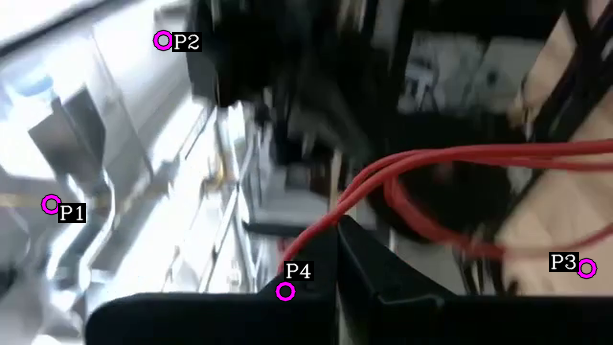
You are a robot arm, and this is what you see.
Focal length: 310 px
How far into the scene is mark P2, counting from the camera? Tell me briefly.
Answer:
3.33m.
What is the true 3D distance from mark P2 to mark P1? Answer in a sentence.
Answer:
My estimate is 1.98m.
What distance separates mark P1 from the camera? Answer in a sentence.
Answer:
Mark P1 sits about 2.40m away.
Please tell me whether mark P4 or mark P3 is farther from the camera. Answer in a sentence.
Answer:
The more distant is mark P3.
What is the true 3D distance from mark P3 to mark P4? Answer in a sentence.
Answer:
I get 0.58m.
